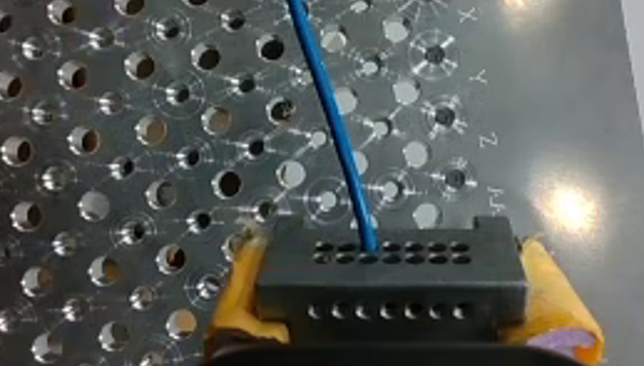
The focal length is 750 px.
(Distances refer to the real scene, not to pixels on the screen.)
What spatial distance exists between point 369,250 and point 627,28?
16.2 centimetres

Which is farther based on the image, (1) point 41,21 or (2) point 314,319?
(1) point 41,21

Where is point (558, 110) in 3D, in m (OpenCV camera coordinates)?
(0.075, -0.023, 0.231)

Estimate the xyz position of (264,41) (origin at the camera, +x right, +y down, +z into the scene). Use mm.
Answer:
(-18, -44, 235)

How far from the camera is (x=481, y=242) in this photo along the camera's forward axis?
12.4 cm

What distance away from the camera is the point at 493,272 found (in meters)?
0.116

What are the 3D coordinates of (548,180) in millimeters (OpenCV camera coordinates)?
(71, -1, 231)

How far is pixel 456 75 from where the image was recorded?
0.232m

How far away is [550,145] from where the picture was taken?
231 millimetres

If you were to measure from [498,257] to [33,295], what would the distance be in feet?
0.534

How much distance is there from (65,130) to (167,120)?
0.030 meters

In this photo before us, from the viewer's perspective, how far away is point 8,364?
23.3 centimetres

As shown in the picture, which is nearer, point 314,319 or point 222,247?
point 314,319

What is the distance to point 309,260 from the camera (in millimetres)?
122

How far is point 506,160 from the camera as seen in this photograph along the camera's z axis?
9.11 inches

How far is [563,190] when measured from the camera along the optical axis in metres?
0.231

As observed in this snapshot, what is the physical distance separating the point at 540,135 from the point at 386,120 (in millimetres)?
49

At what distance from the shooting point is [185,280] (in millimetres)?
233

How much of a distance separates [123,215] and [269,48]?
0.068 m

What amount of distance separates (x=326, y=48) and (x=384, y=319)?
134 millimetres
